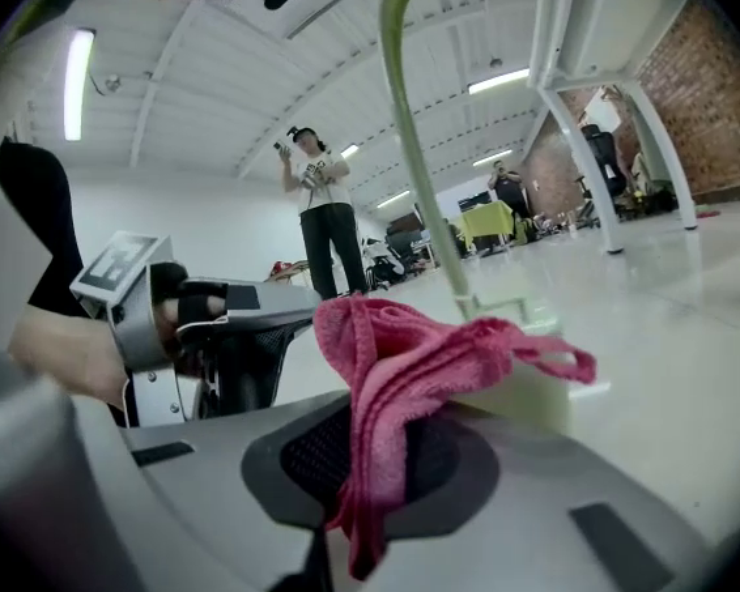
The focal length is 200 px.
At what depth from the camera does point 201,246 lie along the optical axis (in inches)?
90.86

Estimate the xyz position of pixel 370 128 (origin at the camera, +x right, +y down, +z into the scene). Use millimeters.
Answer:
(1, -3103, 2996)

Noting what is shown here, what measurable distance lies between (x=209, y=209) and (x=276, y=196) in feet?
4.76

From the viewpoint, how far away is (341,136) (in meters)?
3.02

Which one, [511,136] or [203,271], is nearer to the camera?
[203,271]

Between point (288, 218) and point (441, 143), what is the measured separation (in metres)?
3.96

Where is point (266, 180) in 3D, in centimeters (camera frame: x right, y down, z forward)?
(-212.5, -233.6, 341.1)

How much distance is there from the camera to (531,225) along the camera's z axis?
2.45m

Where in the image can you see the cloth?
[400, 365]

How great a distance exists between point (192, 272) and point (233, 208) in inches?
52.08

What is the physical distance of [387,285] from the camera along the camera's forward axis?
304.5 cm

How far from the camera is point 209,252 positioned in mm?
2399

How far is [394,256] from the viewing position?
300.4cm

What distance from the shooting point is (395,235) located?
389.3 cm

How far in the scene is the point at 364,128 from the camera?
9.697ft

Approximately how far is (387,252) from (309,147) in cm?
185.0
